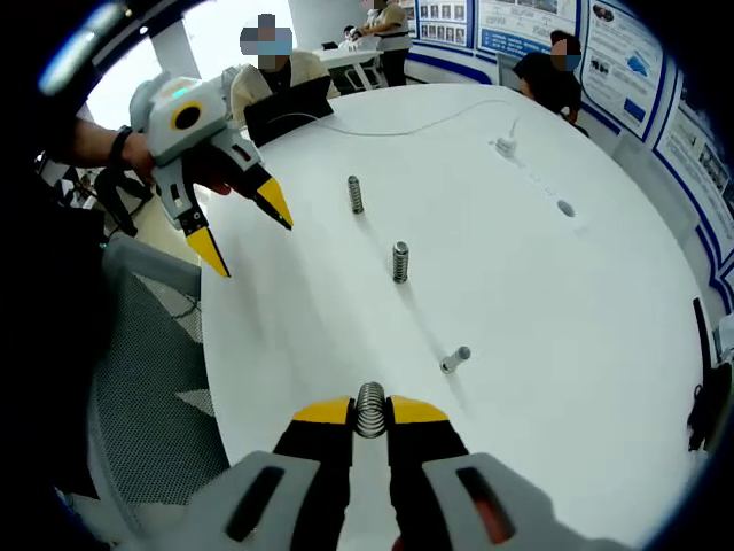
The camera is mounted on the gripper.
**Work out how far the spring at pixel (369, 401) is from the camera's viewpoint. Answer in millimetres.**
113 millimetres

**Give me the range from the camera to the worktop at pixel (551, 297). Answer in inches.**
9.4 inches

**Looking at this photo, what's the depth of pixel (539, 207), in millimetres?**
309 millimetres

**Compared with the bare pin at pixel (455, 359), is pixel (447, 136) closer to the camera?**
No

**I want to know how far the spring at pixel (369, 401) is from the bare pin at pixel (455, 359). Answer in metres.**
0.091 metres

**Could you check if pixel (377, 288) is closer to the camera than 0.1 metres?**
No

